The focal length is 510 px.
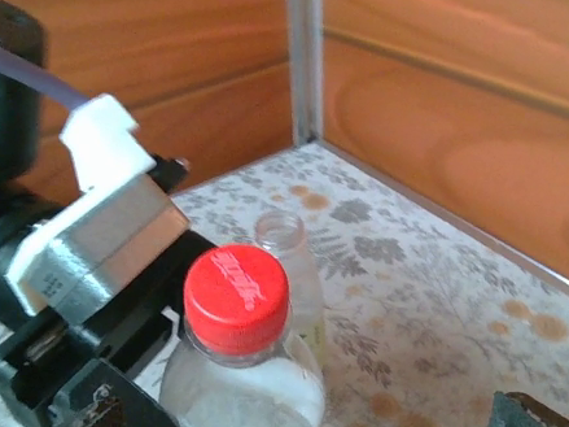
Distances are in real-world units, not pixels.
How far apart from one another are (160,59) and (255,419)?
0.67 m

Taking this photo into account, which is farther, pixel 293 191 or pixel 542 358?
pixel 293 191

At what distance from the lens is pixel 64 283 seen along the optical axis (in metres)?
0.15

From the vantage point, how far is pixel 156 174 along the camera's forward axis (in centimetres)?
17.4

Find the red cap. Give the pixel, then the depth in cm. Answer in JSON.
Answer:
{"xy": [236, 296], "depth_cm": 13.5}

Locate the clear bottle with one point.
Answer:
(246, 417)

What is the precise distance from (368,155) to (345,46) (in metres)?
0.18

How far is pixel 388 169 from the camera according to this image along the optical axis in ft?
2.73

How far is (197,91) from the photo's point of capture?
0.81 metres

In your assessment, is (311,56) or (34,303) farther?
(311,56)

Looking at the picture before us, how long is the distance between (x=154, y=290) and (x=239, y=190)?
1.931 ft

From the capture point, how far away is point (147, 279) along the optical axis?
208 millimetres

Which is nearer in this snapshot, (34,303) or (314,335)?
(34,303)

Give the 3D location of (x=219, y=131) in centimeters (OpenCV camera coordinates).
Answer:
(-10.9, -13.6, 86.7)

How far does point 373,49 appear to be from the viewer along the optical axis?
2.507ft

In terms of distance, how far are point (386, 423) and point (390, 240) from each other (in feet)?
0.89

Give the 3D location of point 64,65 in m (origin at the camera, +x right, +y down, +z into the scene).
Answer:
(-0.287, -0.191, 0.678)

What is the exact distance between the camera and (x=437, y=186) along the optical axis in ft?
2.46

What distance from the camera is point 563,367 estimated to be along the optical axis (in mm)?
486
